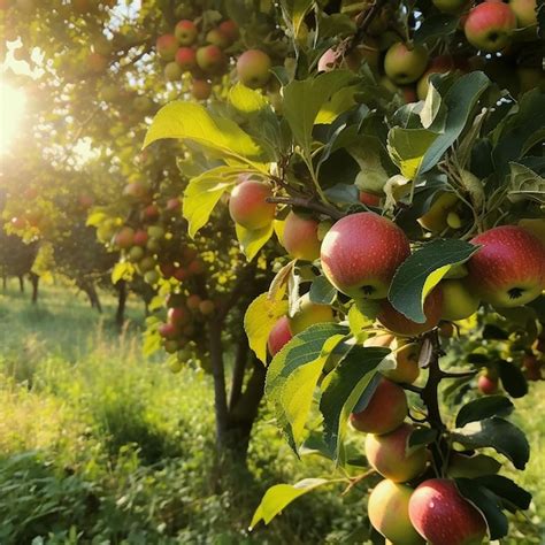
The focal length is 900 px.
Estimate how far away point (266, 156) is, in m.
0.831
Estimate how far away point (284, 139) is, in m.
0.823
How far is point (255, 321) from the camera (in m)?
0.881
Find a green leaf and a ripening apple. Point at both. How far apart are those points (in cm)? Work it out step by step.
Green leaf: at (299, 376), depth ≈ 73.5 cm
Ripening apple: at (363, 254), depth ≈ 70.5 cm
Difference in the image plane ≈ 11.1 cm
Depth difference = 73.5 − 70.5 = 3.0 cm
Total distance = √(difference in the image plane² + depth difference²) = √(11.1² + 3.0²) = 11.5 cm
